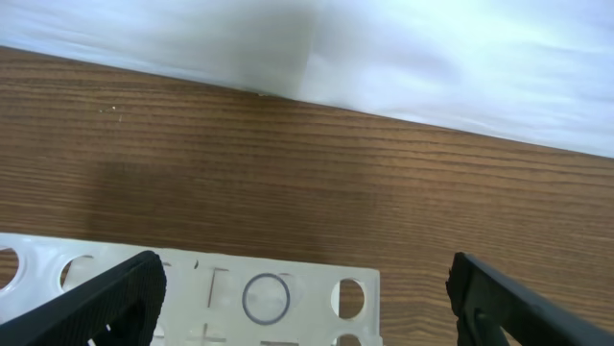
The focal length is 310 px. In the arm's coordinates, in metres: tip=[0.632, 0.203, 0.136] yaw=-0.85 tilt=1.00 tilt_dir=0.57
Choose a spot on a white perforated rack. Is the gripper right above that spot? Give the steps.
White perforated rack: pixel (244, 301)
Spot straight below the gripper: (290, 279)
Error right in the image ~ -0.021 m
Error up in the image ~ -0.010 m
Image right, in the arm's axes = (cos(yaw), sin(yaw)) = (cos(-0.85), sin(-0.85)) = (0.660, -0.751)
Image up, in the arm's axes = (-sin(yaw), cos(yaw)) = (0.751, 0.660)
Move = error right * image right + error up * image up = -0.021 * (0.660, -0.751) + (-0.010) * (0.751, 0.660) = (-0.021, 0.009) m
Goal = tip + move = (0.632, 0.203) + (-0.021, 0.009) = (0.611, 0.212) m
Length of the move = sqrt((-0.021)**2 + 0.009**2) = 0.023 m
Lined up (within 0.02 m)? 0.023 >= 0.02, so no
